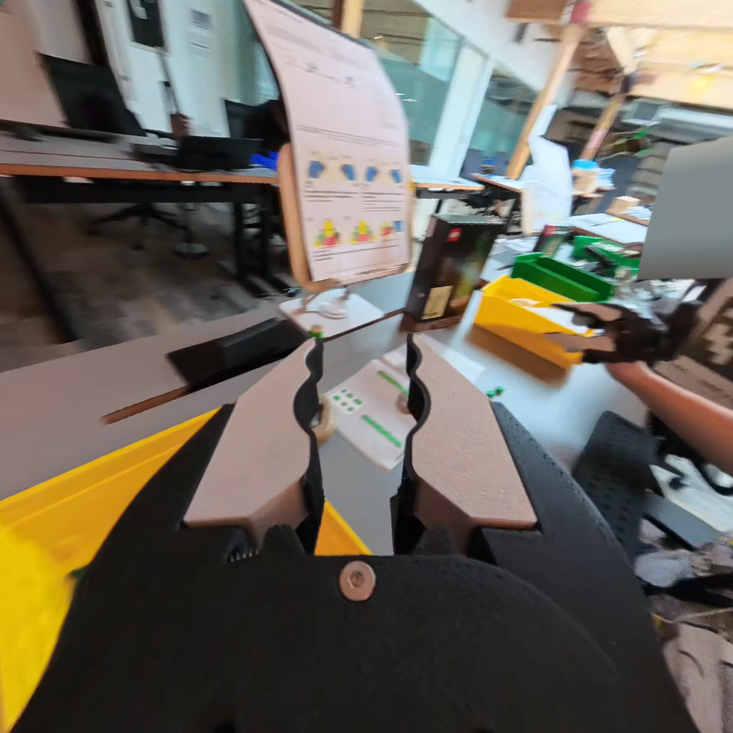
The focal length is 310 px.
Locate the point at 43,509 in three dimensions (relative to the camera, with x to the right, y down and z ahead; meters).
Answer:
(-0.279, 0.123, 0.266)

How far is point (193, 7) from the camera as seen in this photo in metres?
3.159

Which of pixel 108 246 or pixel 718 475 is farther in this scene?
pixel 108 246

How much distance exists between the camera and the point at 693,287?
0.709 m

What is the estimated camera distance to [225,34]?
3.439 meters

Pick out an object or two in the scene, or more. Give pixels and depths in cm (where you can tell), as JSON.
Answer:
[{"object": "yellow bin", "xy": [99, 496], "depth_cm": 29.6}, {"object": "open booklet", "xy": [368, 420], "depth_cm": 51.9}, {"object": "green bin", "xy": [555, 273]}]

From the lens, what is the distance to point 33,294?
1.688m

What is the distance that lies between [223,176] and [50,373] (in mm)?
1332

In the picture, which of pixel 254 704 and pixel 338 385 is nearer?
pixel 254 704

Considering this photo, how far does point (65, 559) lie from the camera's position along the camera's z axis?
0.300 meters

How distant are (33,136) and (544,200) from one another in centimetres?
222.0

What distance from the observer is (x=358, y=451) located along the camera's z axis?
468mm

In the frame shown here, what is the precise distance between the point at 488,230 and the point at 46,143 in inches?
69.97

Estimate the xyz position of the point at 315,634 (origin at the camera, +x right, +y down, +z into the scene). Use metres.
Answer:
(-0.007, 0.039, 0.045)

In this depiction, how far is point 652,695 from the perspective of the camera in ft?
0.137

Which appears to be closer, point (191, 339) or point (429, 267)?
point (191, 339)

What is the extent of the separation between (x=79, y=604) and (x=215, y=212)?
153.56 inches

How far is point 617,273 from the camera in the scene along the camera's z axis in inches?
51.07
